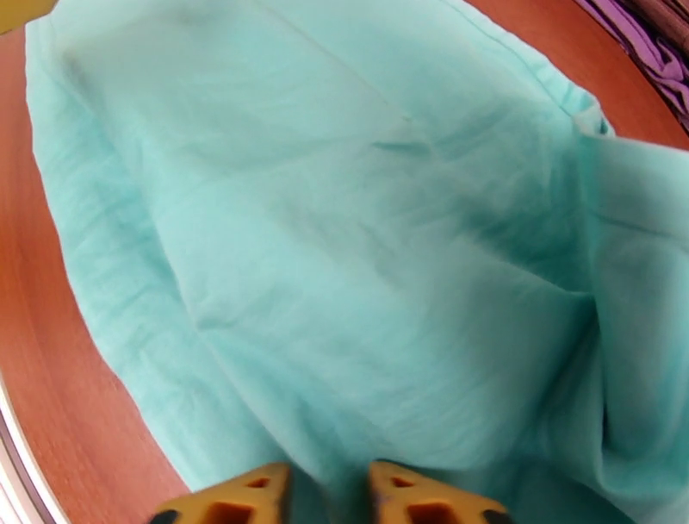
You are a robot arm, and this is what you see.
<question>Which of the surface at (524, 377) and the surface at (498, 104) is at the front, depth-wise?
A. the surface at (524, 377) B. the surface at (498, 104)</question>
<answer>A</answer>
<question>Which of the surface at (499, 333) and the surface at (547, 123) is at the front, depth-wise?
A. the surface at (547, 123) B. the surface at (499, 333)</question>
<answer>B</answer>
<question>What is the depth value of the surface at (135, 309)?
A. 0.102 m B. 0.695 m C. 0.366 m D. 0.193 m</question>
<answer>A</answer>
